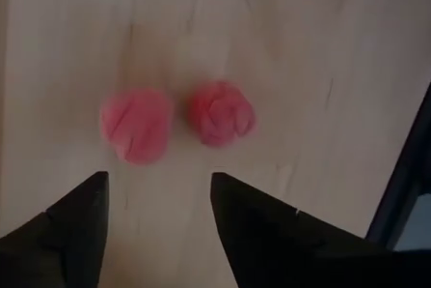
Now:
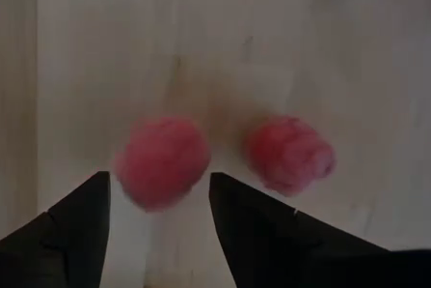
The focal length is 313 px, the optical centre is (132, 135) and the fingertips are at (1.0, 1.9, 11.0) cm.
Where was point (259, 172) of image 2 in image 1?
[197, 127]
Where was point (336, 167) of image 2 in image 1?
[256, 124]
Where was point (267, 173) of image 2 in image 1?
[202, 126]
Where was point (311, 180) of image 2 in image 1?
[235, 131]
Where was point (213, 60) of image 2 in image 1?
[162, 30]
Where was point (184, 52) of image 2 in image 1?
[138, 22]
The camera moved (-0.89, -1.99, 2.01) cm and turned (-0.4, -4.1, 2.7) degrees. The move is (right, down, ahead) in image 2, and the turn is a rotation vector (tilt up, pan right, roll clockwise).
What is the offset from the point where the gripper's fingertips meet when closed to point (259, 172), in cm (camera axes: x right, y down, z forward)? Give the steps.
In image 1: (197, 127)
Lens distortion: small
With the camera's turn undone = (197, 127) rotated by (0.4, 4.1, -2.7) degrees = (220, 121)
Parallax in y = 121 - 172 = -51 px
Pixels from centre = 121 - 135 = -14 px
Depth = (focal length * move down - pixels from centre * move ahead) / parallax = (313 * (-1.99) - (-14) * 2.01) / (-51) = (-622.87 - (-28.14)) / (-51) = -594.73 / (-51) = 11.7 cm
Right of the camera = (x - centre x) * depth / focal length = (259 - 132) * 11.7 / 313 = 4.7 cm
Down from the camera = (y - centre y) * depth / focal length = (172 - 135) * 11.7 / 313 = 1.4 cm
From the fingertips = (right, down, depth) - fingertips = (4.7, 1.4, 11.7) - (1.0, 1.9, 11.0) = (3.7, -0.5, 0.7) cm
Between the fingers? maybe
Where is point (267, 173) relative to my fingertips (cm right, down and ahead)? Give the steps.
In image 1: (202, 126)
Lens distortion: small
With the camera's turn undone = (202, 126) rotated by (0.4, 4.1, -2.7) degrees = (225, 120)
Parallax in y = 120 - 173 = -53 px
Pixels from centre = 120 - 135 = -15 px
Depth = (focal length * move down - pixels from centre * move ahead) / parallax = (313 * (-1.99) - (-15) * 2.01) / (-53) = (-622.87 - (-30.15)) / (-53) = -592.72 / (-53) = 11.2 cm
Right of the camera = (x - centre x) * depth / focal length = (267 - 132) * 11.2 / 313 = 4.8 cm
Down from the camera = (y - centre y) * depth / focal length = (173 - 135) * 11.2 / 313 = 1.4 cm
From the fingertips = (right, down, depth) - fingertips = (4.8, 1.4, 11.2) - (1.0, 1.9, 11.0) = (3.8, -0.5, 0.2) cm
Between the fingers? maybe
